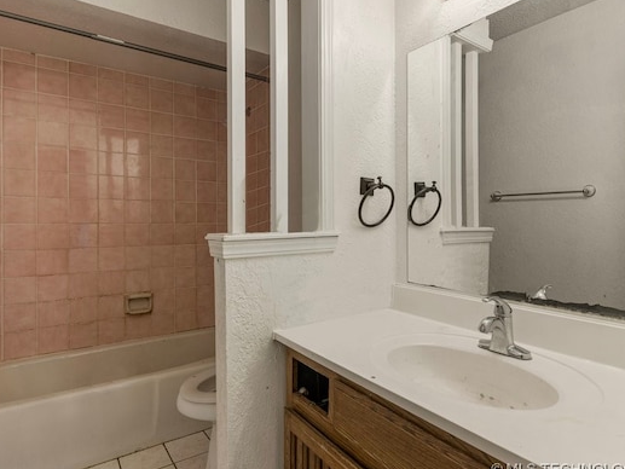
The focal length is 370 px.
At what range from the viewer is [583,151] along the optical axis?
0.98m

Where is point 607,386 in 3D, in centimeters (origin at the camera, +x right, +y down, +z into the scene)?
(65, 33, 79)

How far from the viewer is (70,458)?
180 centimetres

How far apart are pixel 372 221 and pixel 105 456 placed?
5.69 feet

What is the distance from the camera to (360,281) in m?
1.40

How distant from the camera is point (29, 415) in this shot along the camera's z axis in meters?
1.72

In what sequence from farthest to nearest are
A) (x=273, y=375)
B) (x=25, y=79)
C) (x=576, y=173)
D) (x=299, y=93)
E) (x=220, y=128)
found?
1. (x=220, y=128)
2. (x=25, y=79)
3. (x=299, y=93)
4. (x=273, y=375)
5. (x=576, y=173)

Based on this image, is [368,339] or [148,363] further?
[148,363]

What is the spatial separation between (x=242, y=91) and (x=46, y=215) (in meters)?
1.74

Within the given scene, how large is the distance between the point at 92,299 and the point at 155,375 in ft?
2.47

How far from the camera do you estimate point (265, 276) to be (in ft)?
3.90

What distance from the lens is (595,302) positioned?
3.13 ft

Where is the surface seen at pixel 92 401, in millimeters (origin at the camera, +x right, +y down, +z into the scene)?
(-1060, 807, 1843)

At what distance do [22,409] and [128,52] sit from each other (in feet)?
6.12

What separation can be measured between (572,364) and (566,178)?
50 cm

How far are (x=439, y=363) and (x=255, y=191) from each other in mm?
1583

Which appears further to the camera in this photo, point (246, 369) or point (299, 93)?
point (299, 93)

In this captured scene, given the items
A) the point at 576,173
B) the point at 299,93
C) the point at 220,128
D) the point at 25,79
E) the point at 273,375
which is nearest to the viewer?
the point at 576,173

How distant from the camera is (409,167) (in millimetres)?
1424

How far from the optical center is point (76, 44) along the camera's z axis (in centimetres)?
201

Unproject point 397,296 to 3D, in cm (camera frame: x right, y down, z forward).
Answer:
(34, 25, 147)

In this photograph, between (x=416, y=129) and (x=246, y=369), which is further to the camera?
(x=416, y=129)

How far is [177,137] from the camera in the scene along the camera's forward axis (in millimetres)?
2593
